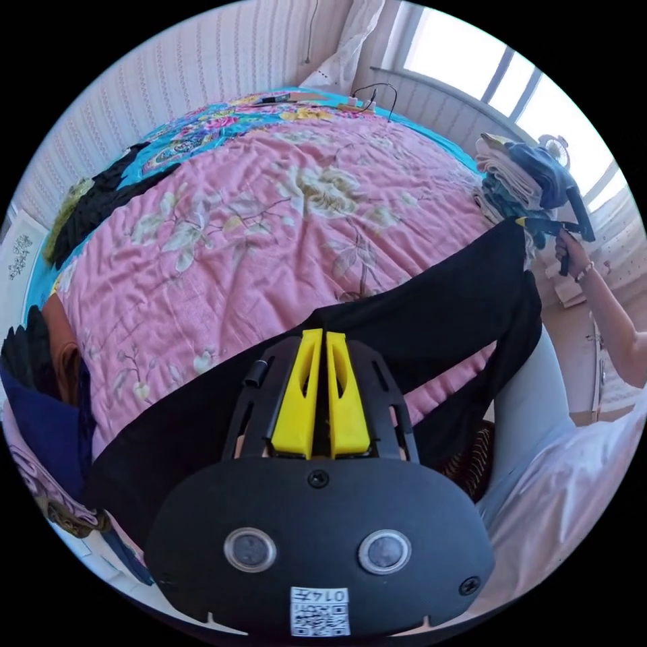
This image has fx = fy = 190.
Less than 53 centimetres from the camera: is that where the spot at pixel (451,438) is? Yes
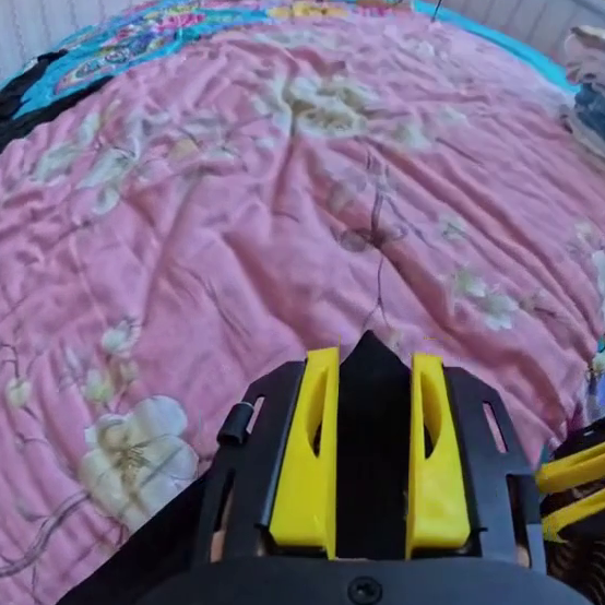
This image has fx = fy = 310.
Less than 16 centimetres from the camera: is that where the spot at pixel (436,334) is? No
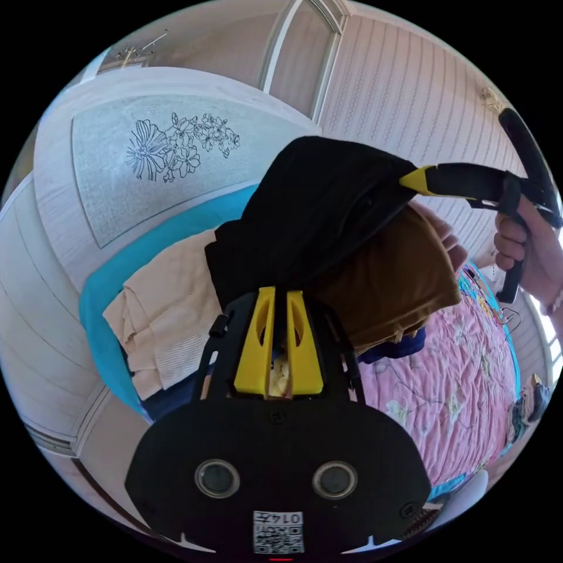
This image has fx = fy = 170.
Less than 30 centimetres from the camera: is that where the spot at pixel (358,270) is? Yes
